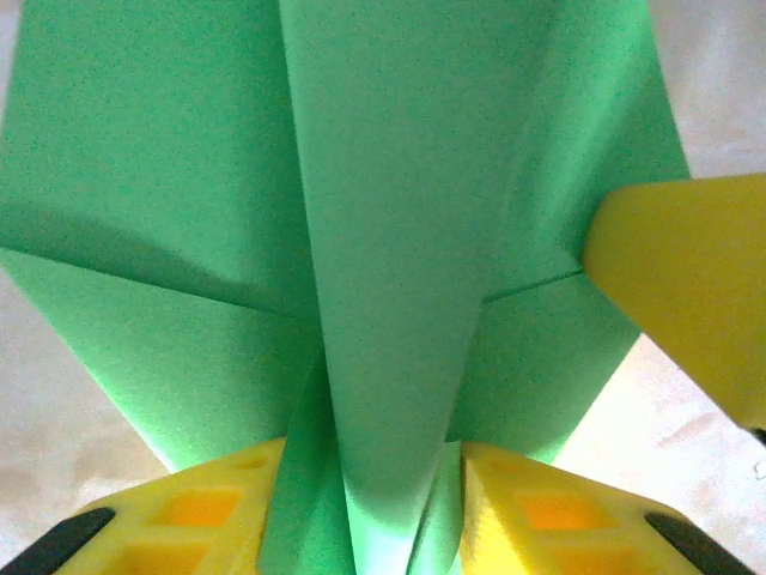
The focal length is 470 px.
The arm's lateral step to align the jaws with the green paper at column 206, row 374 is 3 cm to the left.
